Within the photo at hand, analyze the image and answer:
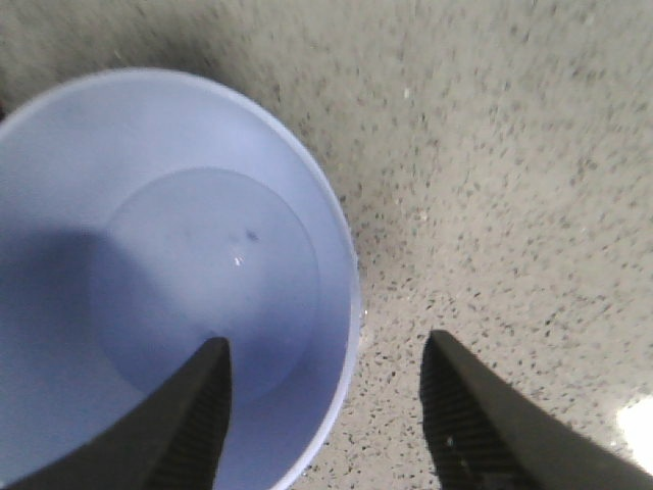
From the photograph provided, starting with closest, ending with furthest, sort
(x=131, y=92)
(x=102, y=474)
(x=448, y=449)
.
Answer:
(x=102, y=474), (x=448, y=449), (x=131, y=92)

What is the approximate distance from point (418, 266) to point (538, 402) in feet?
0.24

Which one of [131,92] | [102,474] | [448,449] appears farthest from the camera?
[131,92]

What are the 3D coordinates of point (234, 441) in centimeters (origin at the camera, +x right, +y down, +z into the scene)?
(-3.5, 7.6, 18.5)

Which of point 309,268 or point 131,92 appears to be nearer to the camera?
point 131,92

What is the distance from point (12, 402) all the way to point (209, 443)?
12.7 centimetres

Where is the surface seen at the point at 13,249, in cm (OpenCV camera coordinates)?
(-12.0, 0.6, 19.0)

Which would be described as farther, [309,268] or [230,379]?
[309,268]

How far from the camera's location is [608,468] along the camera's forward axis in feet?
0.21

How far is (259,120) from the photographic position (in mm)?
165

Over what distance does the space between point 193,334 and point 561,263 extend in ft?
0.52

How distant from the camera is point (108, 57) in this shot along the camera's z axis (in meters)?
0.24

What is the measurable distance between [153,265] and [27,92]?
11.5 centimetres

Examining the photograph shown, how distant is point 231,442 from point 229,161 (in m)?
0.11

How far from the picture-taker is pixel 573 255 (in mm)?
206

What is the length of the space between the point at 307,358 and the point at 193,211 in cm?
8.3

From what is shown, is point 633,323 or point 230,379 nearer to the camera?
point 230,379

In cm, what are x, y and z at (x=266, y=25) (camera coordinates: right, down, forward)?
(-3.0, -9.7, 23.3)

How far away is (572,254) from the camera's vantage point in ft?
0.68

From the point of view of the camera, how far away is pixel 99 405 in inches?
7.79

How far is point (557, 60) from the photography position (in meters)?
0.21

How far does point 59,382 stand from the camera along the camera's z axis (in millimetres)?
196

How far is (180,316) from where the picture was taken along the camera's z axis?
0.726 ft
